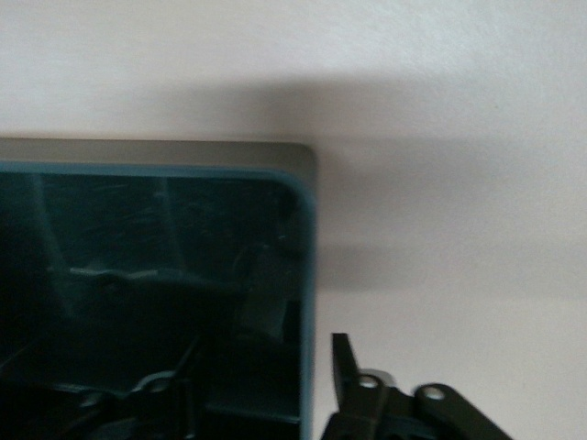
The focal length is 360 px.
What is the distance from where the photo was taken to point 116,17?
195 millimetres

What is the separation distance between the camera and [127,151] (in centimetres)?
16.6

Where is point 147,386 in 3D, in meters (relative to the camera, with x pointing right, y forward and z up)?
(-0.049, 0.115, -0.054)

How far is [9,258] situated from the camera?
0.773ft

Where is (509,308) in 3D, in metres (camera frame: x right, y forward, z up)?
(0.135, 0.223, -0.055)

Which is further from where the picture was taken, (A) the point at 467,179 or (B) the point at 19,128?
(B) the point at 19,128

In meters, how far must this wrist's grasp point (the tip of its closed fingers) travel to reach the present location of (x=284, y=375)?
0.084

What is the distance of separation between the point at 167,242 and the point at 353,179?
120 mm

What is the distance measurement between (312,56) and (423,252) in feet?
0.430

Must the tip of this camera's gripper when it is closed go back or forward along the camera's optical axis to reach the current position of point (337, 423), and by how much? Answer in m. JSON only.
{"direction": "back", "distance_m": 0.076}

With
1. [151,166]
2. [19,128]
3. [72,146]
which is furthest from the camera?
[19,128]

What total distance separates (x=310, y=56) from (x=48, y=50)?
0.156 m

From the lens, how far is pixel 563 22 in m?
0.164

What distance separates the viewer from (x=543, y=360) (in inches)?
9.17

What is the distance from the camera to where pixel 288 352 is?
23.8 cm

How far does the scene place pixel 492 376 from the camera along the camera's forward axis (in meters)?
0.244

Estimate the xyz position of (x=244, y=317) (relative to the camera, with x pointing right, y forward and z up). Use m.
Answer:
(-0.034, 0.233, -0.063)

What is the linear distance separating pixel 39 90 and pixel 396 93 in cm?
21.5

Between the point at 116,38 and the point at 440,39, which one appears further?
the point at 116,38

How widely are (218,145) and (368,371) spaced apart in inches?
5.38

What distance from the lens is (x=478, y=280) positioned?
219mm

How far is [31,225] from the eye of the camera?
0.739 ft

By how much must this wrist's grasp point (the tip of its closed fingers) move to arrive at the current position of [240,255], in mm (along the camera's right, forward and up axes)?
(-23, 53, 39)

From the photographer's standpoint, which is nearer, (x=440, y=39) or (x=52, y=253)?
(x=440, y=39)

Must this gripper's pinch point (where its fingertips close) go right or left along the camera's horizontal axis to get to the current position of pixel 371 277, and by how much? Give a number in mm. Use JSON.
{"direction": "right", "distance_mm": 60}

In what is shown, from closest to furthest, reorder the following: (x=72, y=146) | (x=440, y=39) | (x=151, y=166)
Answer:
1. (x=151, y=166)
2. (x=440, y=39)
3. (x=72, y=146)

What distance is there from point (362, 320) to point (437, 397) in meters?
0.142
